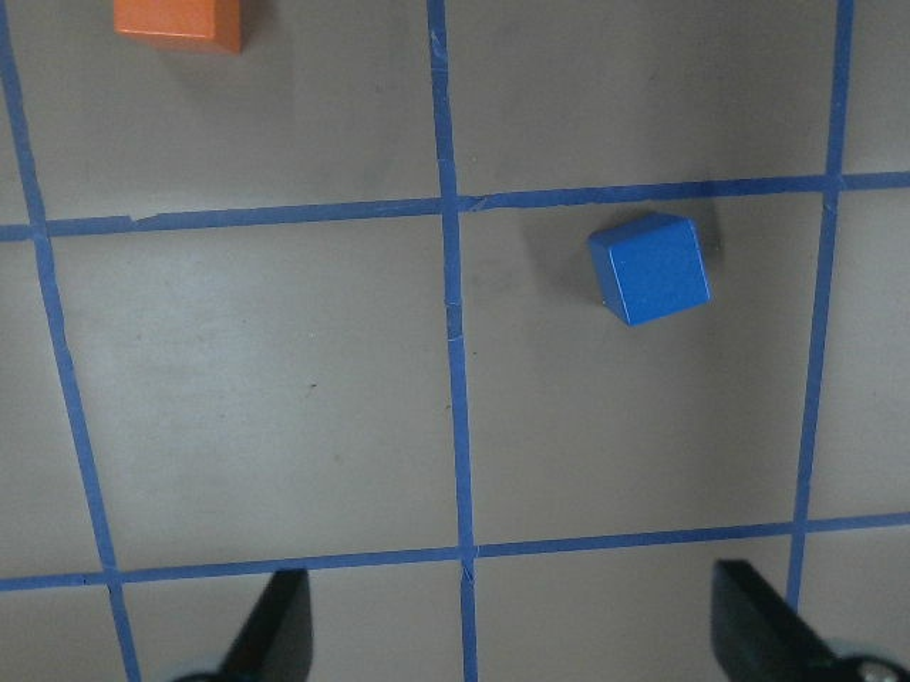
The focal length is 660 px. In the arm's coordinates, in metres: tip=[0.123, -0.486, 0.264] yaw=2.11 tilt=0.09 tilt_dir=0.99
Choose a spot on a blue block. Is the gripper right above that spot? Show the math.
Blue block: at (649, 266)
Where the gripper would land: (459, 350)
Error right in the picture ≈ 0.103 m
Error up in the picture ≈ 0.055 m
Picture right, in the arm's axes = (cos(yaw), sin(yaw)) = (cos(2.11), sin(2.11)) = (-0.513, 0.858)
Picture up, in the arm's axes = (-sin(yaw), cos(yaw)) = (-0.858, -0.513)
Move = error right × picture right + error up × picture up = 0.103 × (-0.513, 0.858) + 0.055 × (-0.858, -0.513) = (-0.100, 0.060) m
New position = tip + move = (0.123, -0.486) + (-0.100, 0.060) = (0.023, -0.426) m
Length of the move = √((-0.100)² + 0.060²) = 0.117 m
Lined up (within 0.02 m)? 0.117 ≥ 0.02, so no
